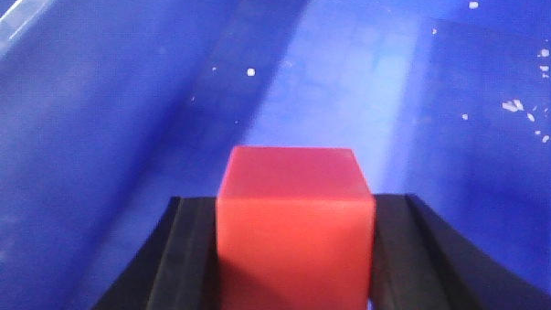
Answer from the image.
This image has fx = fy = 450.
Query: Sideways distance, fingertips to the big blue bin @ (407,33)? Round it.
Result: Right by 12 cm
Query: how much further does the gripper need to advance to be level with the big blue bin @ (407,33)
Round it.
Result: 35 cm
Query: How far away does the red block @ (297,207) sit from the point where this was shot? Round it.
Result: 10 cm
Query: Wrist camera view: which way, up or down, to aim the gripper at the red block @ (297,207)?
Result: Up
